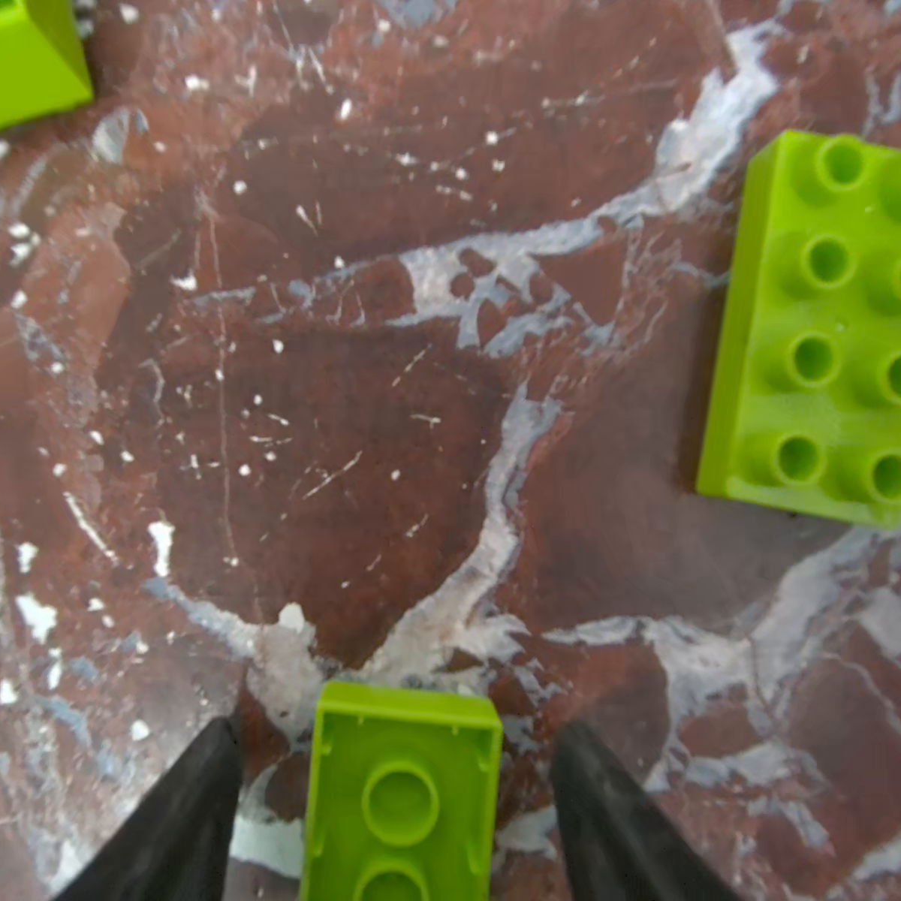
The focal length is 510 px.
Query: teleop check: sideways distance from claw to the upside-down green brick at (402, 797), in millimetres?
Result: right by 3 millimetres
